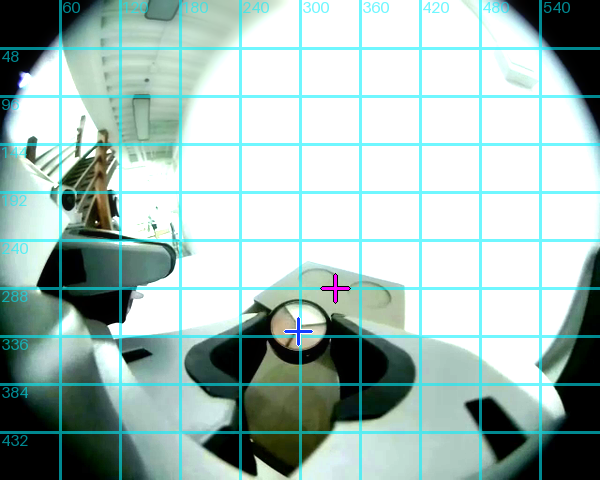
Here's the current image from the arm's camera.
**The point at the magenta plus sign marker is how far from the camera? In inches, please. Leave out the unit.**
10.4

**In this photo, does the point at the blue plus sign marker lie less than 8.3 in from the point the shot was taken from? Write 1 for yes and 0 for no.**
1

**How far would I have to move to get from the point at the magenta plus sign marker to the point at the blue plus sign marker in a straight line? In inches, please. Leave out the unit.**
7.3

